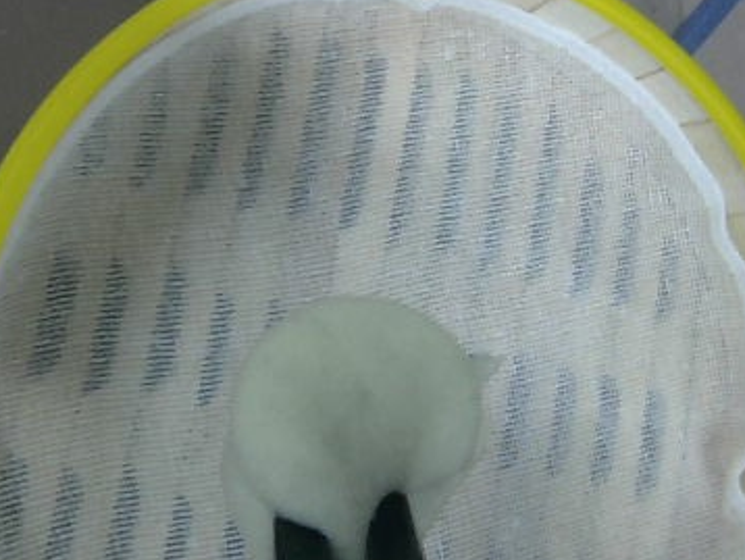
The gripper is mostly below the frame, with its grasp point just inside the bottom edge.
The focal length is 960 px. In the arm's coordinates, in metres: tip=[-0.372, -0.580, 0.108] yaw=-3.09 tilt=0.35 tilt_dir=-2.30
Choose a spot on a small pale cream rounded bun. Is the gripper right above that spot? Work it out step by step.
Small pale cream rounded bun: pixel (356, 411)
Going straight down, the gripper lands at: (235, 478)
Error right in the image ≈ 0.000 m
Error up in the image ≈ 0.022 m
Image right, in the arm's axes = (cos(yaw), sin(yaw)) = (cos(-3.09), sin(-3.09)) = (-0.999, -0.052)
Image up, in the arm's axes = (-sin(yaw), cos(yaw)) = (0.052, -0.999)
Move = error right · image right + error up · image up = 0.000 · (-0.999, -0.052) + 0.022 · (0.052, -0.999) = (0.001, -0.022) m
New position = tip + move = (-0.372, -0.580) + (0.001, -0.022) = (-0.371, -0.602) m
Length of the move = √(0.001² + (-0.022)²) = 0.022 m
Lined up (within 0.02 m)? 0.022 ≥ 0.02, so no
